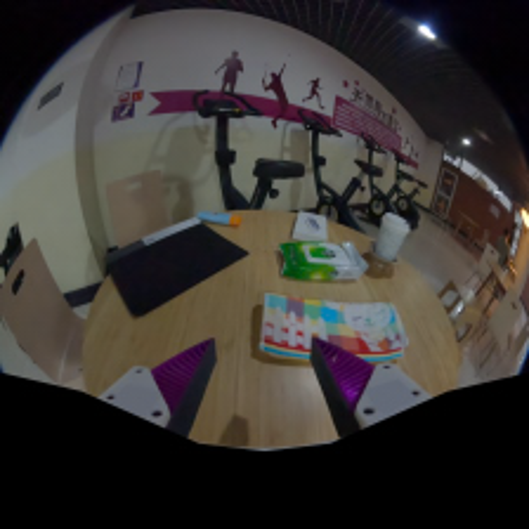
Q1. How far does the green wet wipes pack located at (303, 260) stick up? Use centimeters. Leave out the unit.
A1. 4.6

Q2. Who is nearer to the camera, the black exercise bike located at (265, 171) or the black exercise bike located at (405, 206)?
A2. black exercise bike located at (265, 171)

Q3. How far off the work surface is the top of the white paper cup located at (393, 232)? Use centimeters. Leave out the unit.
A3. 15.6

